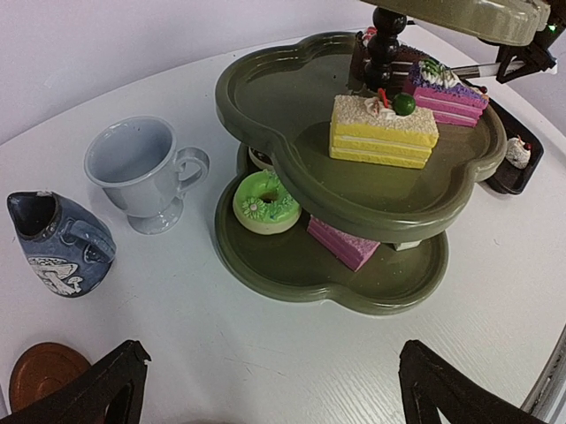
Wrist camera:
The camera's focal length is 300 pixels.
In three-dimensional space, how far apart are the green doughnut near (x=263, y=201) and the brown coaster near (x=43, y=372)?
280 mm.
How far off is the blue jug near (x=57, y=243) from the yellow cake slice near (x=382, y=132)?
259 mm.
Which is farther from the spot the photo was taken from, the yellow cake slice near (x=382, y=132) or the green three-tier stand near (x=266, y=98)?
The green three-tier stand.
What depth would a depth sensor at the camera report for the blue jug near (x=57, y=243)?
207 mm.
So is the green doughnut near (x=263, y=201) further from the camera than 470 mm, would you say?
No.
Need depth of the spot at pixel (x=150, y=131) from the camera.
266 mm.
Which is nearest the camera out of the spot at pixel (x=79, y=373) and the spot at pixel (x=145, y=270)?
The spot at pixel (x=79, y=373).
